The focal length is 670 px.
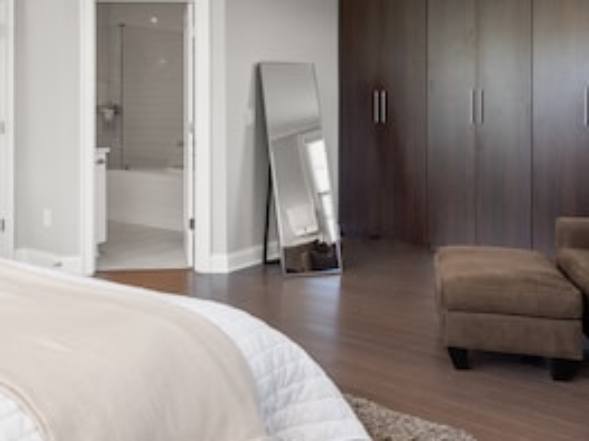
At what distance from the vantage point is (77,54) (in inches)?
179

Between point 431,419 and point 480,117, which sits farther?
point 480,117

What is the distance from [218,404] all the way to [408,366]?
2.06 m

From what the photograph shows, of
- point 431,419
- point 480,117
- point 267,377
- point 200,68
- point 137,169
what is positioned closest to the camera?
point 267,377

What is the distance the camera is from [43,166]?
4.79m

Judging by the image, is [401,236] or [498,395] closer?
[498,395]

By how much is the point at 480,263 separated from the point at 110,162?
17.0ft

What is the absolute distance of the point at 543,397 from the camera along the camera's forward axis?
312 centimetres

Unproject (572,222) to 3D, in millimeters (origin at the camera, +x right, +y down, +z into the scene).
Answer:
(1510, -19, 4050)

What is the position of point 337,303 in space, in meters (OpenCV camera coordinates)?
(0.24, 0.49, 4.39)

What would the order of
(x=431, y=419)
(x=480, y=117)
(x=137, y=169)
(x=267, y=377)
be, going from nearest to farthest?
(x=267, y=377) → (x=431, y=419) → (x=480, y=117) → (x=137, y=169)

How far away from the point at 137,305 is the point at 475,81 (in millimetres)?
4546

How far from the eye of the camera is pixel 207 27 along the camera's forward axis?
4686 millimetres

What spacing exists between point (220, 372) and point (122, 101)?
6.67 m

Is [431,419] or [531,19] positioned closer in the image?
[431,419]

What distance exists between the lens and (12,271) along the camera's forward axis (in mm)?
1958

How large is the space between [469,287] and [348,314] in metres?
1.03

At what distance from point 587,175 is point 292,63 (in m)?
2.32

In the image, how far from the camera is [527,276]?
329 centimetres

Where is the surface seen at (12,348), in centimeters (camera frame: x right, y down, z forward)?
(-58, 26, 135)

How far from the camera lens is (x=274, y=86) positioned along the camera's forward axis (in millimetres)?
5232

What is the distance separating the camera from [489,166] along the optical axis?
5641mm

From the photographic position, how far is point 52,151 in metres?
4.73
